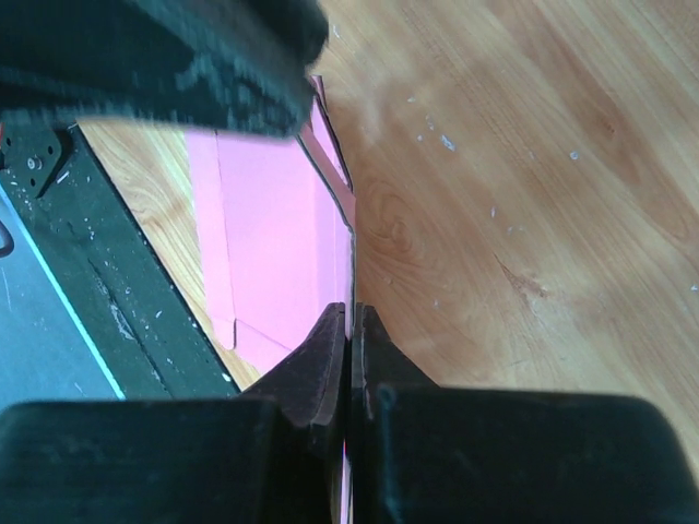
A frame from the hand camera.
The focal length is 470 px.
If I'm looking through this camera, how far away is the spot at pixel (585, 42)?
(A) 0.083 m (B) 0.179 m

B

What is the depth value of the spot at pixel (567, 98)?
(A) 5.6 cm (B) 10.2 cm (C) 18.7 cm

C

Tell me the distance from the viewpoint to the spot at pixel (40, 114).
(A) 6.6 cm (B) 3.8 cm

A

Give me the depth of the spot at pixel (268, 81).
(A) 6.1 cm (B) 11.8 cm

A

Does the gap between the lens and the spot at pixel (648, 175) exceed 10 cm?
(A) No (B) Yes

B

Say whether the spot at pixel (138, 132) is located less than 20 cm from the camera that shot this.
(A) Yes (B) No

B

